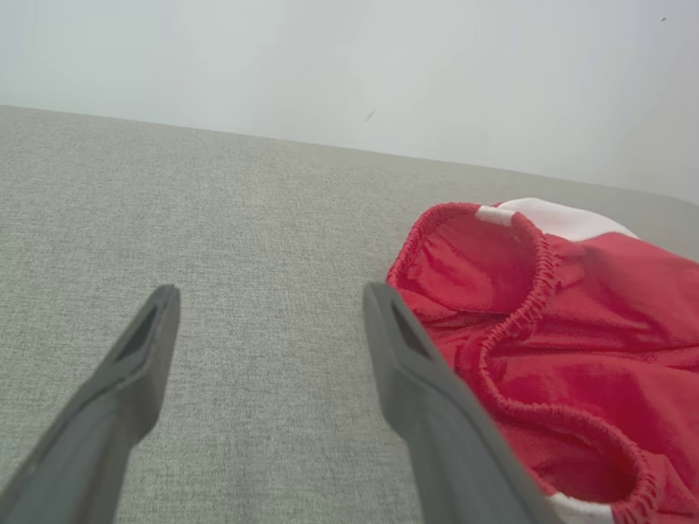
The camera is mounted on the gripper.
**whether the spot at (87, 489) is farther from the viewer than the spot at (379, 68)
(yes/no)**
No.

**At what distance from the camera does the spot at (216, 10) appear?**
About 55.6 centimeters.

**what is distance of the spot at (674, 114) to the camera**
About 80.8 centimeters.

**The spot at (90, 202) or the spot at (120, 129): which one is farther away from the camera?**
The spot at (120, 129).

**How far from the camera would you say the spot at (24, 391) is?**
About 16.8 centimeters.

